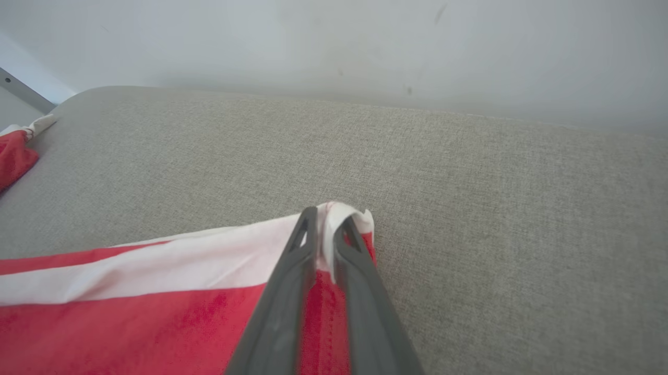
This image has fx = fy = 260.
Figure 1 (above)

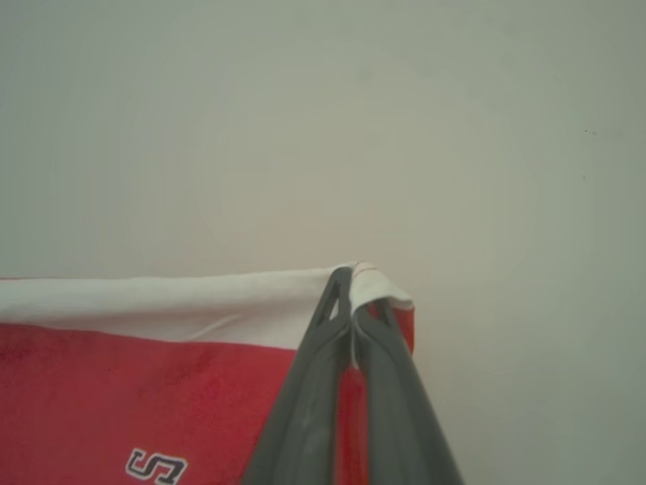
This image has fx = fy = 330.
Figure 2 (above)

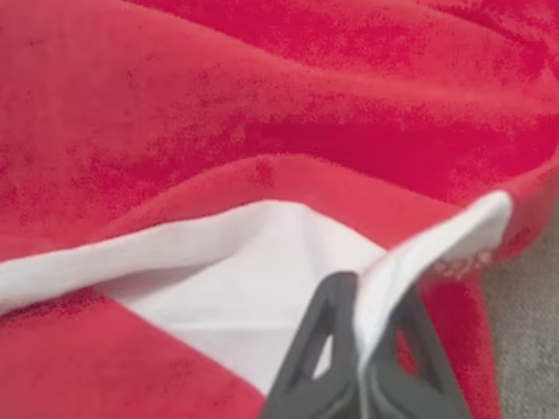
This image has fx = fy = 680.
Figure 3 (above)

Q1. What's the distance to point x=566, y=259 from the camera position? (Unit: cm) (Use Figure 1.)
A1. The distance from the camera to point x=566, y=259 is 10.4cm.

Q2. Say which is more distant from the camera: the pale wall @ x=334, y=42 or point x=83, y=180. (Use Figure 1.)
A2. Ranking the pale wall @ x=334, y=42 and point x=83, y=180 by depth, the farther comes out as the pale wall @ x=334, y=42.

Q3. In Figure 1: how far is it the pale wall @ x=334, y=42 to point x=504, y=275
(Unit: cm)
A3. The vector from the pale wall @ x=334, y=42 to point x=504, y=275 has a length of 29.6cm.

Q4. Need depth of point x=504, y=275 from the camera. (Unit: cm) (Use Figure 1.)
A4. Seen from the camera, point x=504, y=275 lies at a depth of 10.6cm.

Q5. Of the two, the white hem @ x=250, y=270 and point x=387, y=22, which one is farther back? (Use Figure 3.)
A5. When the white hem @ x=250, y=270 and point x=387, y=22 are compared by camera distance, the farther is point x=387, y=22.

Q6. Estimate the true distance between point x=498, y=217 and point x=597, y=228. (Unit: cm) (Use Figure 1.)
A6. As the crow flies, point x=498, y=217 to point x=597, y=228 is 4.0cm.

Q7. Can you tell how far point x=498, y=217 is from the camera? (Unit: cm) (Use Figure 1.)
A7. Point x=498, y=217 has a depth from the camera of 12.1cm.

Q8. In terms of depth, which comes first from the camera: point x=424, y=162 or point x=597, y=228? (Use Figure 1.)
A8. In the depth comparison of point x=424, y=162 and point x=597, y=228, the closer one is point x=597, y=228.

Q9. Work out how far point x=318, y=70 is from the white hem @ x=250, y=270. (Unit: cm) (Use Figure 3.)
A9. In the real scene, point x=318, y=70 and the white hem @ x=250, y=270 are separated by 4.8cm, point to point.

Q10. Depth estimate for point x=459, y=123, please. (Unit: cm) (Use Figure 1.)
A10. The scene depth at point x=459, y=123 is 16.4cm.

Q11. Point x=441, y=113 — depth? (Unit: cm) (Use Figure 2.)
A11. Point x=441, y=113 appears at a camera distance of 23.2cm.

